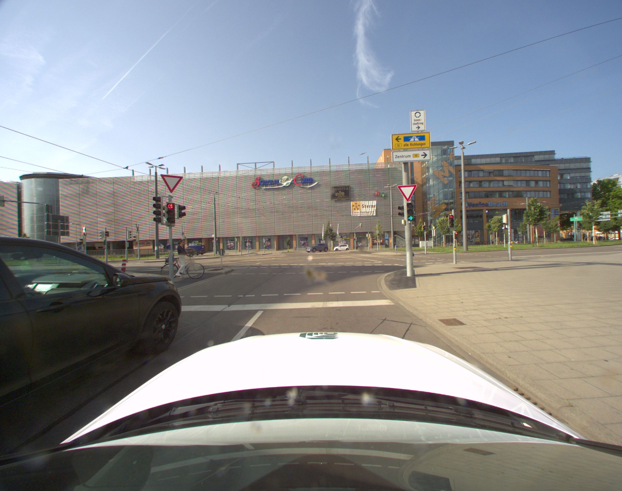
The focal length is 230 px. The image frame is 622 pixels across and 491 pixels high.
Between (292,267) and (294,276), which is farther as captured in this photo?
(292,267)

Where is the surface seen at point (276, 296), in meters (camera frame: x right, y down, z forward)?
(-1.15, 1.54, 6.92)

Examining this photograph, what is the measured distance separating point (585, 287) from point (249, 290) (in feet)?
30.5

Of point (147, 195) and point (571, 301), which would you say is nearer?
point (571, 301)

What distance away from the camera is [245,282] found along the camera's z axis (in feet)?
30.6

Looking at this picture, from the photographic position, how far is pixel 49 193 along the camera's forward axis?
6962 cm

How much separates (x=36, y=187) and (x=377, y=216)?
10074cm

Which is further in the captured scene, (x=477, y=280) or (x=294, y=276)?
(x=294, y=276)

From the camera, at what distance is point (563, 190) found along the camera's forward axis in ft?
246

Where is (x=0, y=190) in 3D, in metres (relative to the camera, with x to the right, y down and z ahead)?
(-97.01, -16.39, 71.63)

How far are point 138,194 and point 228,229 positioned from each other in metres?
31.4

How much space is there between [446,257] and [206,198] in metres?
64.5

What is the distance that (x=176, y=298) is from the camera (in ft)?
12.5

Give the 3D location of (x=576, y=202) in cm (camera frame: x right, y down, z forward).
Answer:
(8322, -1313, 7420)

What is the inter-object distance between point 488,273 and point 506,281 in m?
1.86

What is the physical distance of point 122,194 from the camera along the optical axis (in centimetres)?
6980

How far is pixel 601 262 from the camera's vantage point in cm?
1120

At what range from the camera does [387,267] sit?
13.8m

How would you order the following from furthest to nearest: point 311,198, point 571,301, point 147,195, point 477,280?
point 147,195
point 311,198
point 477,280
point 571,301

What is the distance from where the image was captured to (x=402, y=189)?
33.5 ft

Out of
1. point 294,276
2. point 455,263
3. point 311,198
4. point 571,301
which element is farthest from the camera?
point 311,198

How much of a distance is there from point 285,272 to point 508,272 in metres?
9.76

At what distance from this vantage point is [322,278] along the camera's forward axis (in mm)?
10324
